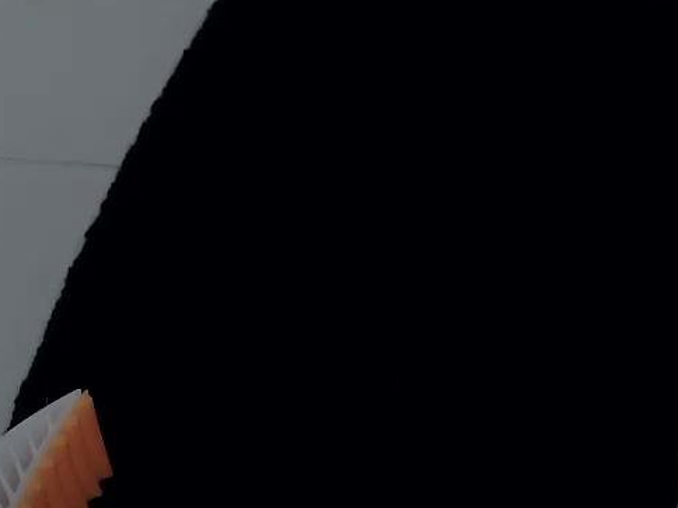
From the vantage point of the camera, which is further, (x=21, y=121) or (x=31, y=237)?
(x=21, y=121)

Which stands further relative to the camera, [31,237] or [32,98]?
[32,98]

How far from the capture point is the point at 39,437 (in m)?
0.109

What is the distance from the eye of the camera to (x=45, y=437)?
0.109m

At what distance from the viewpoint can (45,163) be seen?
34.5cm

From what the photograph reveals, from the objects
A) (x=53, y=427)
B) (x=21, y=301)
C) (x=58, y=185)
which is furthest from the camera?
(x=58, y=185)

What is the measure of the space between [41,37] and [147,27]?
7.2 centimetres

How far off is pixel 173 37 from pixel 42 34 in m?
0.092

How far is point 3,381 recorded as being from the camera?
0.894ft

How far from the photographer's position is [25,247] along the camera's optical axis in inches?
12.35

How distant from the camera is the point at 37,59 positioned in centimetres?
39.8

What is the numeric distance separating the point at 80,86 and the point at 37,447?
311mm

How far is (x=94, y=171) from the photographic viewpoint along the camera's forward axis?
0.339 m

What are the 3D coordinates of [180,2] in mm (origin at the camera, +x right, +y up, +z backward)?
(-95, 148, -419)

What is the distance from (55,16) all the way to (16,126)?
4.00 inches

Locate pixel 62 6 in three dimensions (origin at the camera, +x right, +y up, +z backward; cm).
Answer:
(-17.8, 15.8, -43.1)

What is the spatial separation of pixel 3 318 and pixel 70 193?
6.9 cm

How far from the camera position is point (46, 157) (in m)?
0.347

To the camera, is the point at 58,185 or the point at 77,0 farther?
the point at 77,0

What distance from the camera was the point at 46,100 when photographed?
0.375 metres

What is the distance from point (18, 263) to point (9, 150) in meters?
0.078

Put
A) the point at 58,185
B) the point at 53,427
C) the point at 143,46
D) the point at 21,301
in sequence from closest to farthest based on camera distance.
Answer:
the point at 53,427
the point at 21,301
the point at 58,185
the point at 143,46

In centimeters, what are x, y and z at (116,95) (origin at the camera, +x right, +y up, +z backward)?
(-11.5, 8.1, -37.1)
